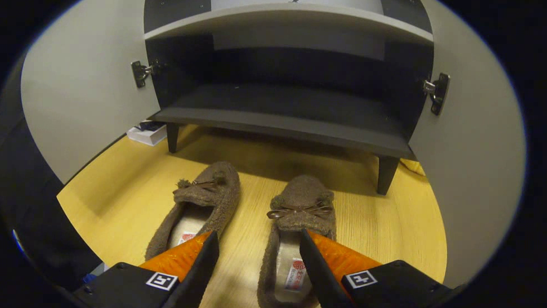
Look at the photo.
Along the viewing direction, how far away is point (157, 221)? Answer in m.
0.222
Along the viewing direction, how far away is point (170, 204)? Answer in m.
0.255
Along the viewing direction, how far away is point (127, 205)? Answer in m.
0.237
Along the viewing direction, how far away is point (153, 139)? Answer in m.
0.390
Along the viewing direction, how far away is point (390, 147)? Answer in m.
0.209
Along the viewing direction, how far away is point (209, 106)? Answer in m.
0.307
